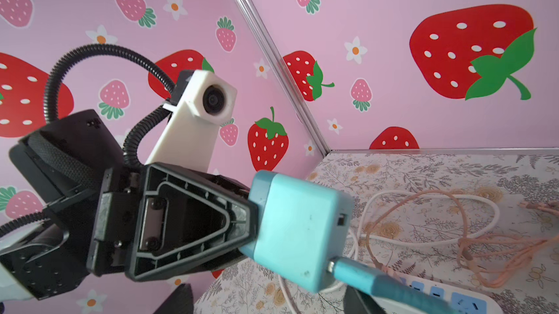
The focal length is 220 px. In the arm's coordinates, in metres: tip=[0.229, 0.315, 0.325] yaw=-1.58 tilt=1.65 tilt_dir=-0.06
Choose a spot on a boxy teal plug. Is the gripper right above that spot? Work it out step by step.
Boxy teal plug: pixel (299, 230)
Where the gripper would land: below the image
Gap right in the image ≈ 0.025 m
Gap up in the image ≈ 0.009 m
Image right, in the arm's axes = (cos(yaw), sin(yaw)) = (cos(-1.58), sin(-1.58)) = (-0.009, -1.000)
Image up, in the arm's axes = (-sin(yaw), cos(yaw)) = (1.000, -0.009)
Move = gap right × image right + gap up × image up = 0.025 × (-0.009, -1.000) + 0.009 × (1.000, -0.009) = (0.009, -0.025) m
New position = tip + move = (0.229, 0.315) + (0.009, -0.025) = (0.238, 0.290) m
Length of the move = √(0.009² + (-0.025)²) = 0.027 m
Lined up (within 0.02 m)? 0.027 ≥ 0.02, so no
